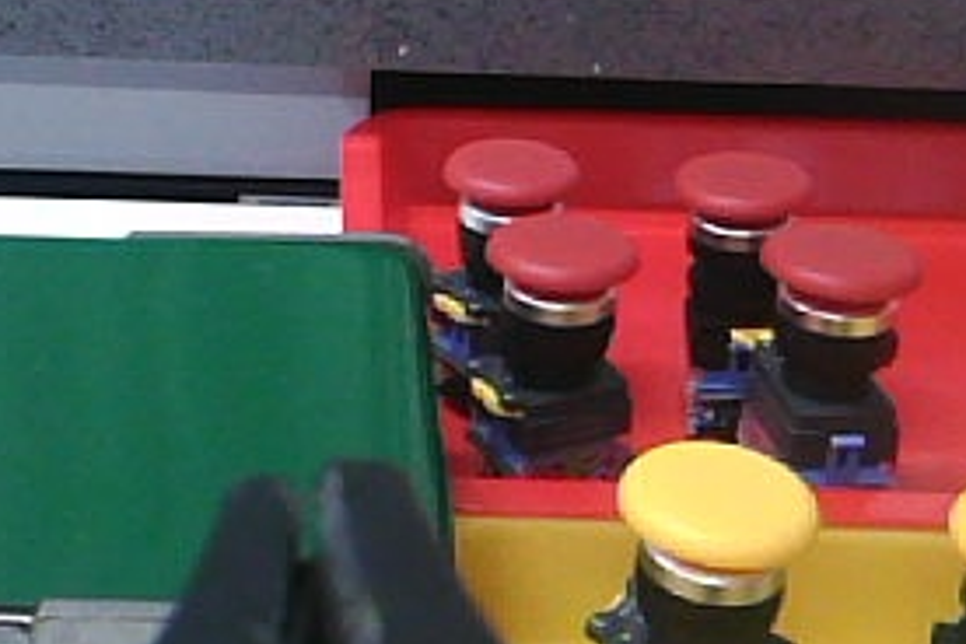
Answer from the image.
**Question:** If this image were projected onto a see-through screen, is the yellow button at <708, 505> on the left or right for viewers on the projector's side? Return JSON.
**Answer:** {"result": "right"}

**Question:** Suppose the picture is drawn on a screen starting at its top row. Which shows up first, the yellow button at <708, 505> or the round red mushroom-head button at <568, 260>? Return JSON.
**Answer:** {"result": "the round red mushroom-head button"}

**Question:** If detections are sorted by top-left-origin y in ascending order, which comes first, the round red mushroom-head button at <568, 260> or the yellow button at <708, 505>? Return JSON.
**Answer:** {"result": "the round red mushroom-head button"}

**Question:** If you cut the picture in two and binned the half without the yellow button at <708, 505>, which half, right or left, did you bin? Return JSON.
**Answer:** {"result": "left"}

